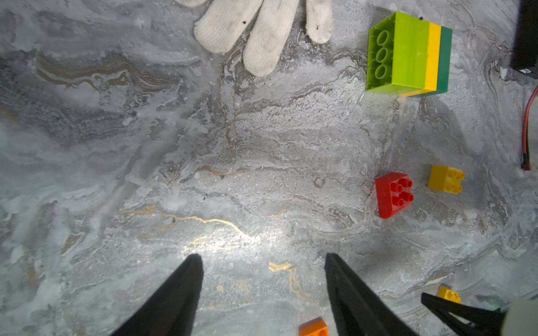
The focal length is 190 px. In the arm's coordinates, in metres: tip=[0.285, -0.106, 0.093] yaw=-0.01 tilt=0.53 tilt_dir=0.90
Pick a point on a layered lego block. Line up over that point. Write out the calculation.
Layered lego block: pixel (413, 55)
Spot straight below the gripper: (234, 212)
Offset right in the image ≈ 0.181 m
Offset up in the image ≈ 0.145 m
Image right, in the arm's axes = (cos(yaw), sin(yaw)) = (cos(-0.01), sin(-0.01)) = (1.000, -0.010)
Image up, in the arm's axes = (-sin(yaw), cos(yaw)) = (0.010, 1.000)
Move = offset right · image right + offset up · image up = 0.181 · (1.000, -0.010) + 0.145 · (0.010, 1.000) = (0.182, 0.143) m
New position = tip + move = (0.285, -0.106) + (0.182, 0.143) = (0.467, 0.037) m
Length of the move = √(0.182² + 0.143²) = 0.231 m
Lined up already (within 0.02 m)? 0.231 ≥ 0.02, so no
